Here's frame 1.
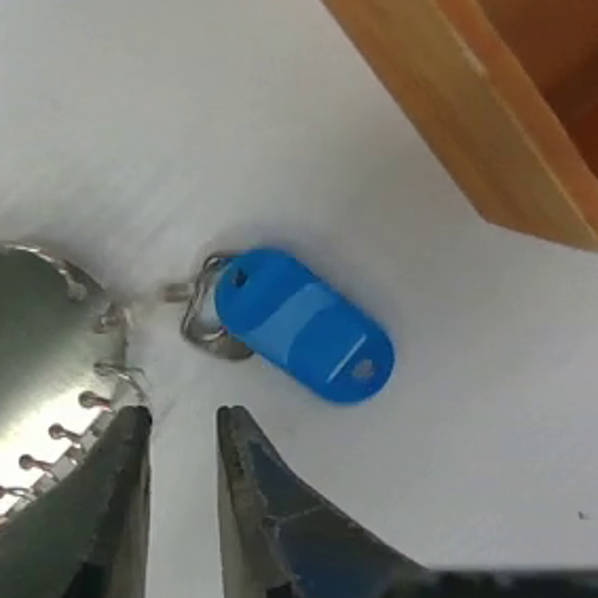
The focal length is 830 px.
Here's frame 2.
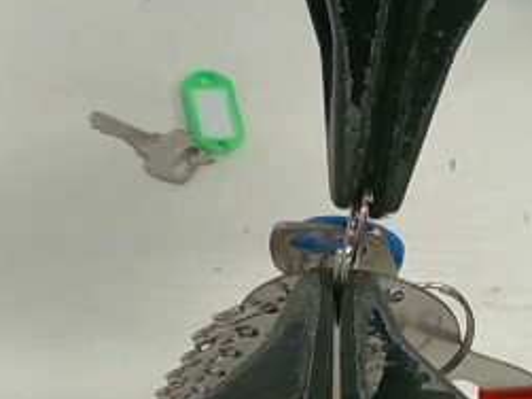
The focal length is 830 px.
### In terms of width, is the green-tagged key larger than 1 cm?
yes

